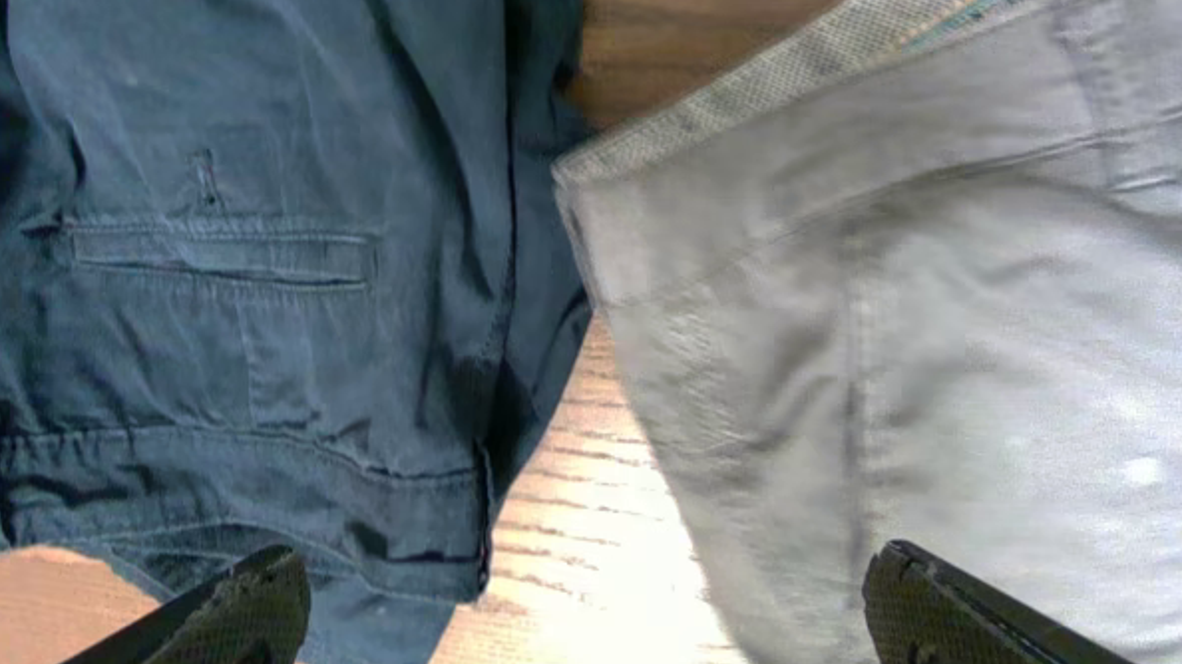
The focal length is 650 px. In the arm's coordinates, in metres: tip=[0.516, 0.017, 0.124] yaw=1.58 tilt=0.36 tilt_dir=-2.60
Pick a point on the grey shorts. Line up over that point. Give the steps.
Grey shorts: pixel (942, 289)
Going straight down, the gripper lands at: (657, 397)
Gap right in the picture ≈ 0.084 m
Gap up in the picture ≈ 0.038 m
Picture right, in the arm's axes = (cos(yaw), sin(yaw)) = (cos(1.58), sin(1.58)) = (-0.009, 1.000)
Picture up, in the arm's axes = (-sin(yaw), cos(yaw)) = (-1.000, -0.009)
Move = gap right × picture right + gap up × picture up = 0.084 × (-0.009, 1.000) + 0.038 × (-1.000, -0.009) = (-0.039, 0.084) m
New position = tip + move = (0.516, 0.017) + (-0.039, 0.084) = (0.477, 0.101) m
Length of the move = √((-0.039)² + 0.084²) = 0.093 m
Lined up before the move (within 0.02 m)? 0.093 ≥ 0.02, so no
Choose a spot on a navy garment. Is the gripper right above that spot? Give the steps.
Navy garment: pixel (245, 249)
Going straight down, the gripper lands at: (657, 397)
Gap right in the picture ≈ -0.131 m
Gap up in the picture ≈ 0.048 m
Picture right, in the arm's axes = (cos(yaw), sin(yaw)) = (cos(1.58), sin(1.58)) = (-0.009, 1.000)
Picture up, in the arm's axes = (-sin(yaw), cos(yaw)) = (-1.000, -0.009)
Move = gap right × picture right + gap up × picture up = -0.131 × (-0.009, 1.000) + 0.048 × (-1.000, -0.009) = (-0.047, -0.131) m
New position = tip + move = (0.516, 0.017) + (-0.047, -0.131) = (0.469, -0.114) m
Length of the move = √((-0.047)² + (-0.131)²) = 0.139 m
Lined up (within 0.02 m)? 0.139 ≥ 0.02, so no
